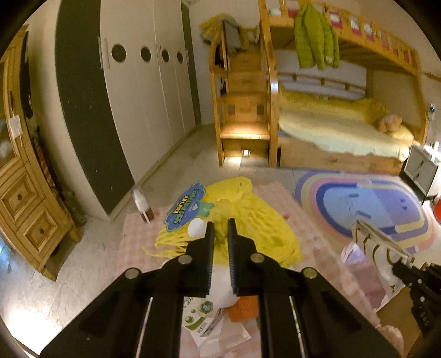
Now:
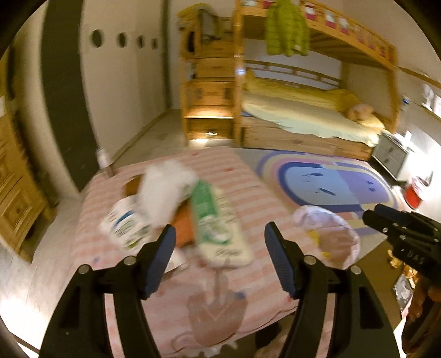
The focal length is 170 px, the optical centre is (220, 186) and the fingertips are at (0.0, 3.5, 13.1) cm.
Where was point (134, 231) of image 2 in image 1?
[193, 308]
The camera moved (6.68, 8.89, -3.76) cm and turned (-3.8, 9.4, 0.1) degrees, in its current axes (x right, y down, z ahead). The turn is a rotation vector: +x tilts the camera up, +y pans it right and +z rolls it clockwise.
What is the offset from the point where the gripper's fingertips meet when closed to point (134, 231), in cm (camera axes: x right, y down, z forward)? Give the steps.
Match in image 1: (193, 308)
Lens distortion: too large to triangulate
Estimated depth ≈ 24.2 cm
Right of the camera ≈ -13.7 cm
Down from the camera ≈ 7.3 cm
Offset = (right, down, depth) - fingertips = (-13.7, 7.3, 24.2) - (0.0, 3.5, 13.1) = (-13.7, 3.8, 11.1) cm
If I closed now, would that point be between the fingertips? no
